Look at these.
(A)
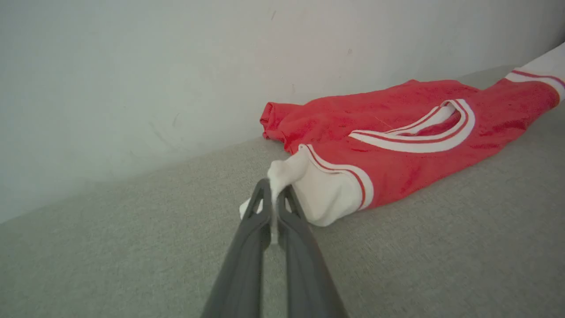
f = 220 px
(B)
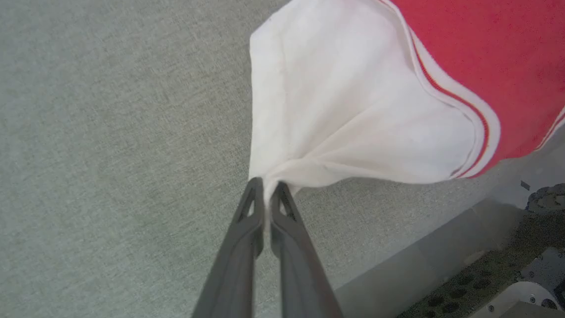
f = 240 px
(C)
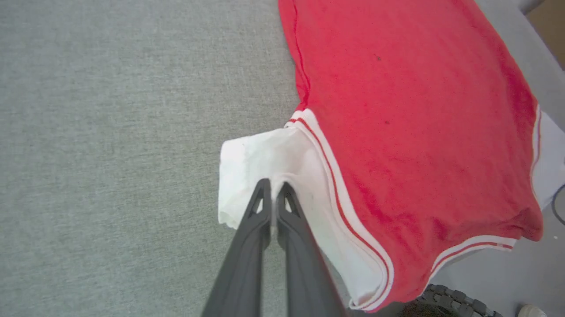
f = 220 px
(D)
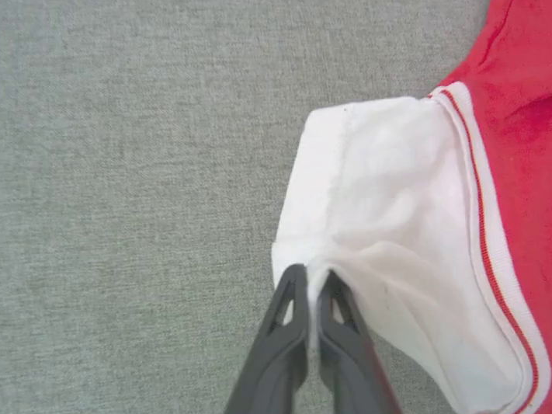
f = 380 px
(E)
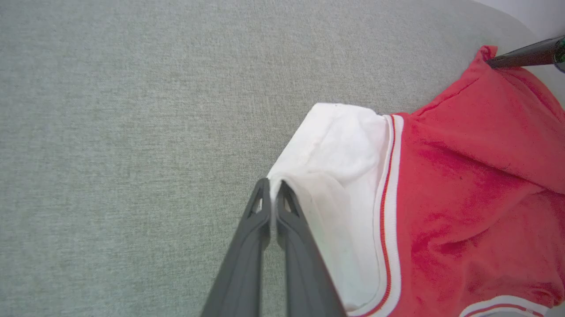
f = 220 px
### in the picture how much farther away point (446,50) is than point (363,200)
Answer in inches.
3.9 inches behind.

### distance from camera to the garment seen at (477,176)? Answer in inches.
7.2 inches from the camera.

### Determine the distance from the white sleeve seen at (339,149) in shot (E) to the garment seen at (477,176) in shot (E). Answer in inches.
Around 5.3 inches, point to point.

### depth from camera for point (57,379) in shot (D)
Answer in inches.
Somewhere near 5.7 inches.

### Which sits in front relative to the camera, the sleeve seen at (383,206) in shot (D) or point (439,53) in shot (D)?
The sleeve seen at (383,206) in shot (D) is closest.

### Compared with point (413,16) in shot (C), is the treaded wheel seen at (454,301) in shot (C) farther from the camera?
yes

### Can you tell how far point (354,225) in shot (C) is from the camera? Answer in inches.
About 5.8 inches from the camera.

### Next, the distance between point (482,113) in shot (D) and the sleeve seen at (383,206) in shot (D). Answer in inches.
Roughly 2.9 inches in a straight line.

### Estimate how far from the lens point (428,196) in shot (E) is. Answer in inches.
I'd estimate 6.5 inches.

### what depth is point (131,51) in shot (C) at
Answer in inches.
Point (131,51) in shot (C) sits about 6.0 inches away.

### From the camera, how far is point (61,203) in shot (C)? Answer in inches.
Estimated at 4.8 inches.

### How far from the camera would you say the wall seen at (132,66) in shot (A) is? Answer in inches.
12.6 inches from the camera.

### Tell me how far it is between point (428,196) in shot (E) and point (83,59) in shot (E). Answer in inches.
~10.7 inches

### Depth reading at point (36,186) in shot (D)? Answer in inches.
I'd estimate 6.1 inches.

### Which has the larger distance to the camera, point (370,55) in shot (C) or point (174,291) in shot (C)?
Probably point (370,55) in shot (C).

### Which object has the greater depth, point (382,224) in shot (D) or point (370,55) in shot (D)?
Looks like point (370,55) in shot (D).

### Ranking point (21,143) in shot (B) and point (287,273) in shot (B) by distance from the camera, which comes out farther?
Point (21,143) in shot (B), I'd say.

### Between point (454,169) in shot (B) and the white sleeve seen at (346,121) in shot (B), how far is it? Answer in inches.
It comes to 2.8 inches.

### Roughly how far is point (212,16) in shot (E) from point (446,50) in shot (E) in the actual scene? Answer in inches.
Approximately 10.3 inches.

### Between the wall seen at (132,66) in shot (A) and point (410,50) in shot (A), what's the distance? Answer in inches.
About 21.1 inches, straight-line.

